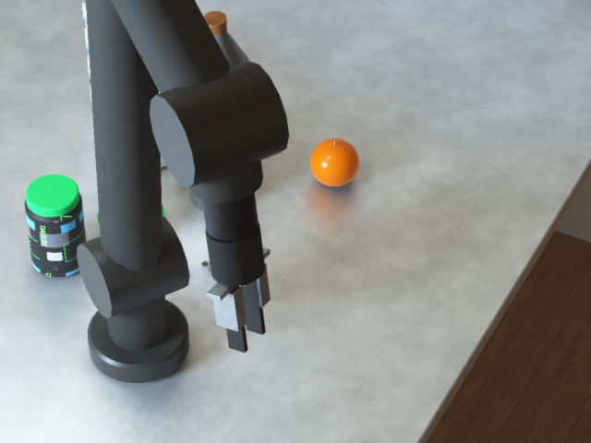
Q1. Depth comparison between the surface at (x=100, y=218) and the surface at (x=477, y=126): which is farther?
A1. The surface at (x=477, y=126)

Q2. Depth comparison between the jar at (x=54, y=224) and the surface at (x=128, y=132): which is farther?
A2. The jar at (x=54, y=224)

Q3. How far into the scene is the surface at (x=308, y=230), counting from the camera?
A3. 266 cm

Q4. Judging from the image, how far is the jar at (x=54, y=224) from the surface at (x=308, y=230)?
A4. 36 cm

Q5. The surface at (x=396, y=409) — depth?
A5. 243 cm

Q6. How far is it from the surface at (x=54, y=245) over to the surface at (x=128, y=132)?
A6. 41 cm

